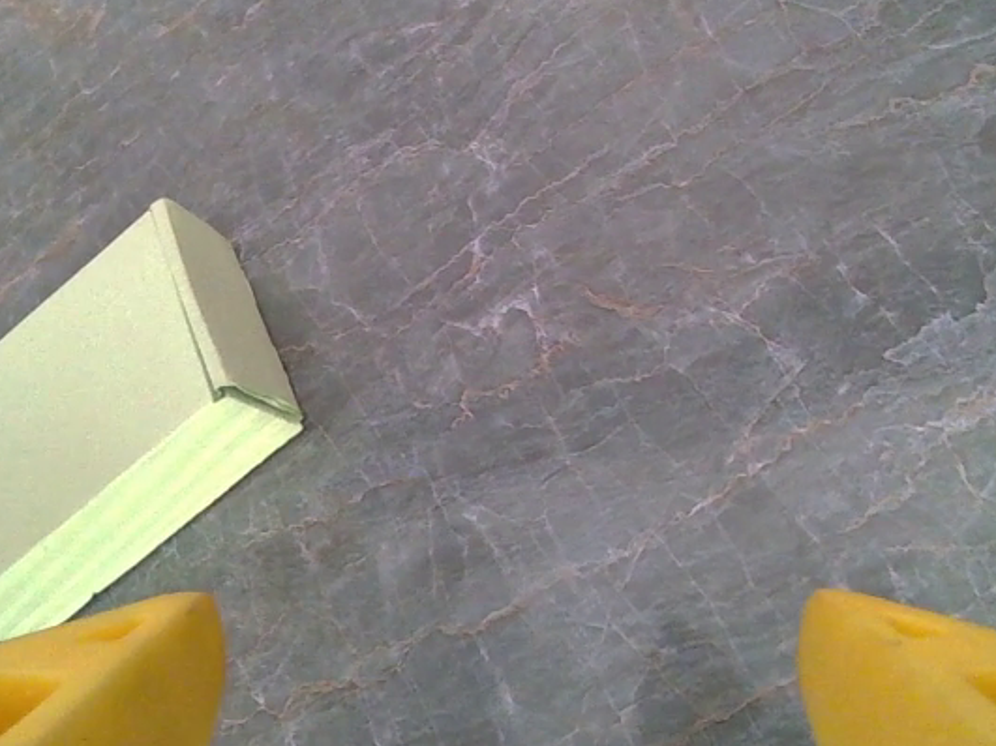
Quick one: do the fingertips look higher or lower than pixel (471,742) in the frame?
higher
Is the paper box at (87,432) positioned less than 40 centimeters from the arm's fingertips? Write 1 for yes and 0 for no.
1
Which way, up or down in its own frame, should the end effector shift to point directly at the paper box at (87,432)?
down
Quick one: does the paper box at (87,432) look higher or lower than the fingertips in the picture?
higher
